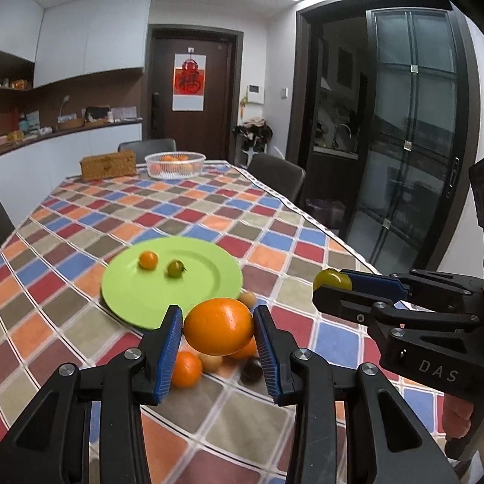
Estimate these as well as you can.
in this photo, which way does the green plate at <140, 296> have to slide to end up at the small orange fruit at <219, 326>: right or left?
Right

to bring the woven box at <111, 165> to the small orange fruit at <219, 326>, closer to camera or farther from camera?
Closer

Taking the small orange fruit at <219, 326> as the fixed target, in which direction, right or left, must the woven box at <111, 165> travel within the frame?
Right

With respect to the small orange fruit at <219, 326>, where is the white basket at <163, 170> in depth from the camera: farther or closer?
Farther

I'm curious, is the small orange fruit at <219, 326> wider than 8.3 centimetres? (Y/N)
N

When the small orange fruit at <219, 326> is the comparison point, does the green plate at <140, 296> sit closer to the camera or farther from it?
Farther

